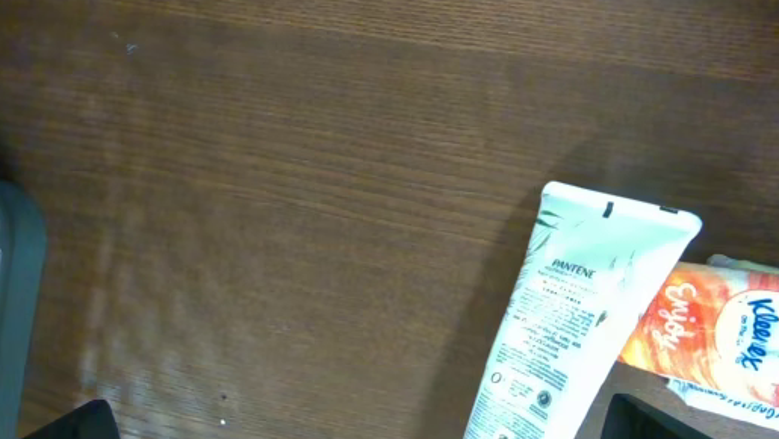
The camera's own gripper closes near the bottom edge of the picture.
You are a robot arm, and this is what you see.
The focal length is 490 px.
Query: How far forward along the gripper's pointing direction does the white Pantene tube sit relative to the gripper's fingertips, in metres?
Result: 0.138 meters
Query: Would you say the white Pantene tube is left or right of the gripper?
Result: right
